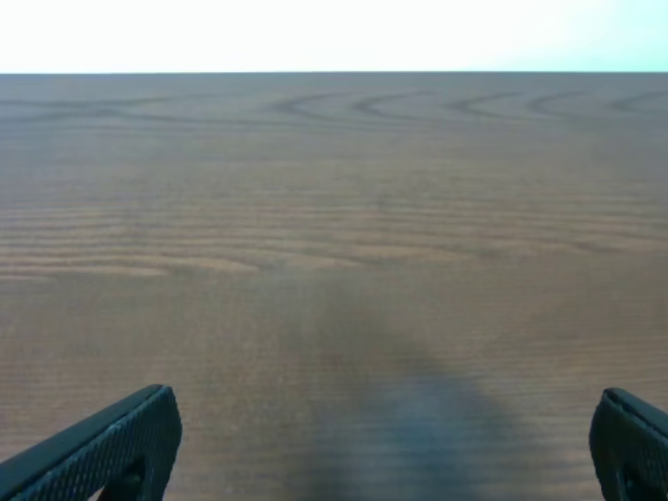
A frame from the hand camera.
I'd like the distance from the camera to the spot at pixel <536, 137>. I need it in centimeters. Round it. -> 46 cm
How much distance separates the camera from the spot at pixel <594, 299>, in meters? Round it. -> 0.29 m
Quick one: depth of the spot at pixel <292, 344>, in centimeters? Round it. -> 28 cm
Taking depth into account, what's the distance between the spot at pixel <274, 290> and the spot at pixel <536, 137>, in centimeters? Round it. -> 33 cm
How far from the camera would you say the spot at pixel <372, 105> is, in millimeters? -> 514 mm
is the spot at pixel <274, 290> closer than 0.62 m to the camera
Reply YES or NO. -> YES
